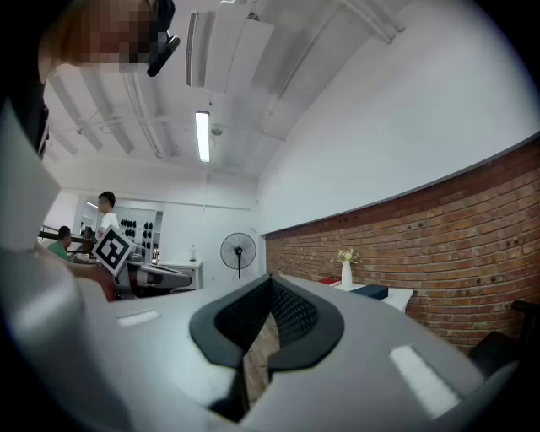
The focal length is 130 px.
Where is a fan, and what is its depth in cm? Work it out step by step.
Location: (239, 250)
Endpoints: (222, 242), (251, 262)
Apparent size = √((251 - 222)² + (262 - 242)²) = 35 px
Physical size ≈ 77.0 cm
Depth = focal length · physical size / apparent size = 130 · 77.0 / 35 = 286.0 cm
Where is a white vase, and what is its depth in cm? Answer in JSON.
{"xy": [346, 264], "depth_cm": 98.7}
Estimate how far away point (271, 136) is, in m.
2.159
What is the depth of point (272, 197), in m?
2.641
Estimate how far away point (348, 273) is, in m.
0.961
